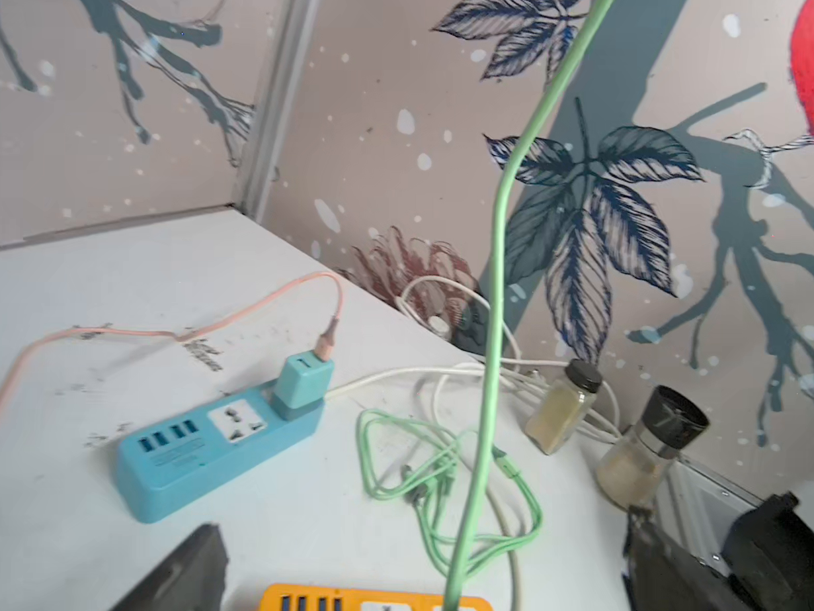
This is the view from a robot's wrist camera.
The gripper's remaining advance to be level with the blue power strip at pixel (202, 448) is 17.4 centimetres.
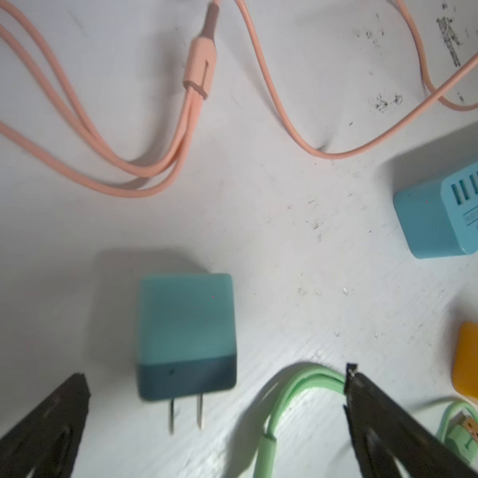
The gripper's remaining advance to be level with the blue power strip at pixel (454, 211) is 9.6 centimetres.
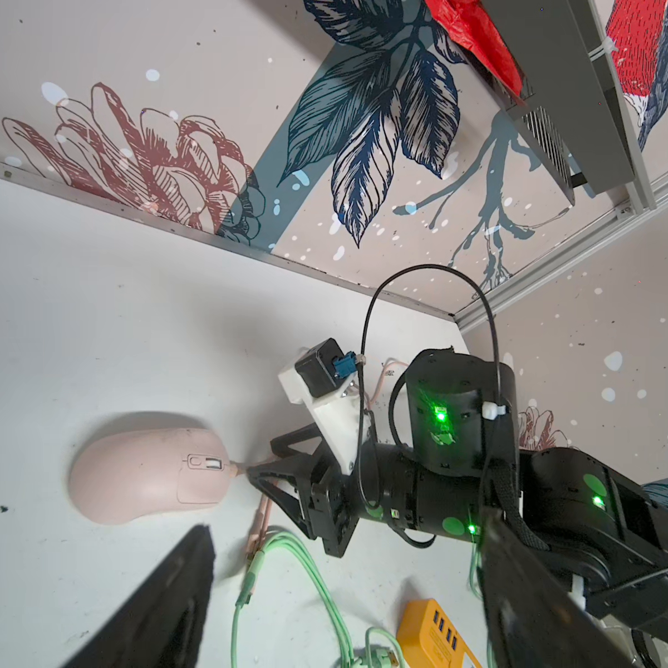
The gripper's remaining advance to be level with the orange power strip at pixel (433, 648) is 13.0 centimetres.
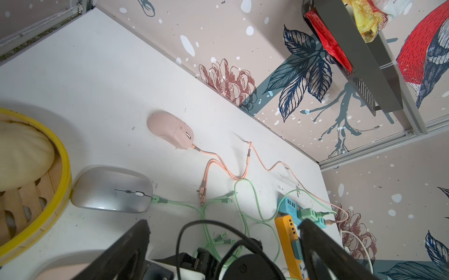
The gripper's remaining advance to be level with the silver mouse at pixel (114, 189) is 12.9 centimetres.
